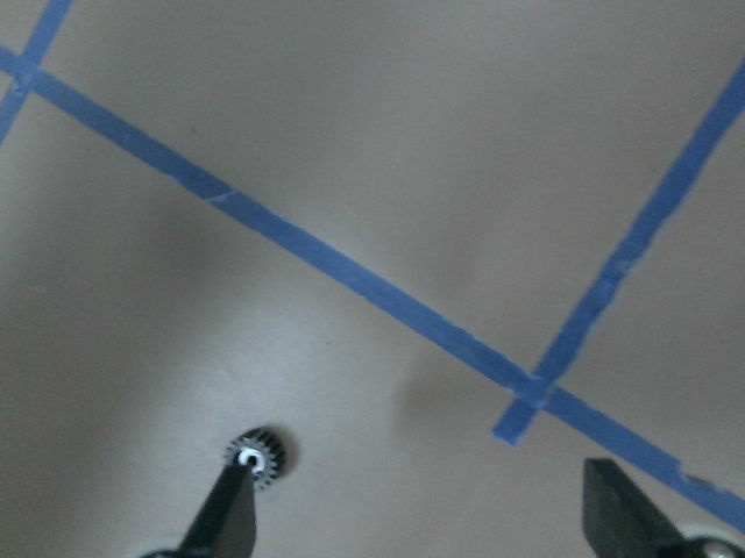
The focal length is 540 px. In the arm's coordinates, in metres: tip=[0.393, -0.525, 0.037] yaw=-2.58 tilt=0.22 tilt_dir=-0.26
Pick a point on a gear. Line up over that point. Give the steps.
Gear: pixel (260, 450)
Where the gripper would land: (423, 440)
Offset right in the image ≈ -0.061 m
Offset up in the image ≈ -0.003 m
Image right, in the arm's axes = (cos(yaw), sin(yaw)) = (cos(-2.58), sin(-2.58)) = (-0.846, -0.533)
Image up, in the arm's axes = (-sin(yaw), cos(yaw)) = (0.533, -0.846)
Move = offset right · image right + offset up · image up = -0.061 · (-0.846, -0.533) + (-0.003) · (0.533, -0.846) = (0.050, 0.035) m
Goal = tip + move = (0.393, -0.525) + (0.050, 0.035) = (0.443, -0.490) m
Length of the move = √(0.050² + 0.035²) = 0.061 m
Lined up to begin with (within 0.02 m)? 0.061 ≥ 0.02, so no
